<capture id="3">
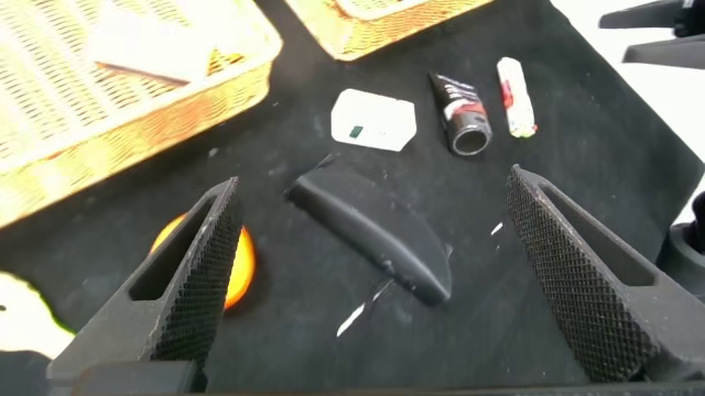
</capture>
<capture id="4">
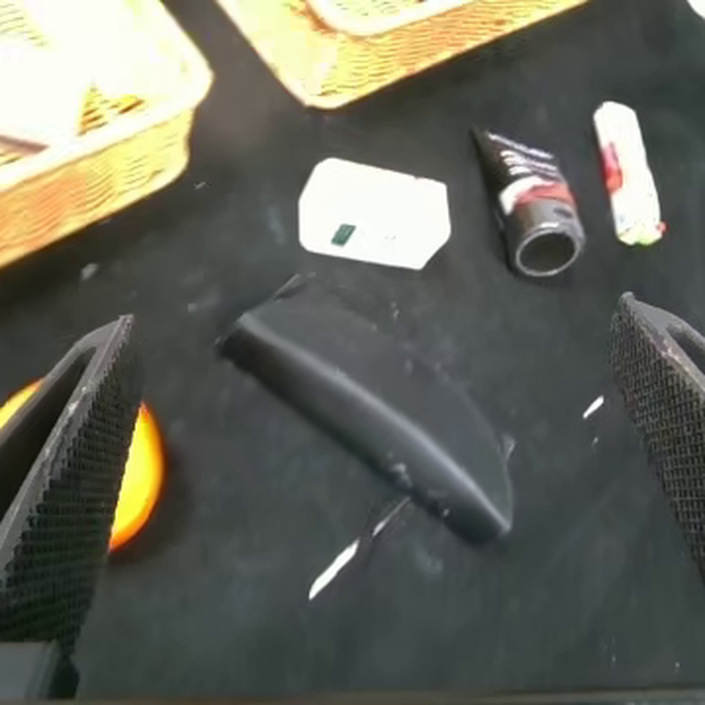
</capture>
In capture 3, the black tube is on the right.
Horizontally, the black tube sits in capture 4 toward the right.
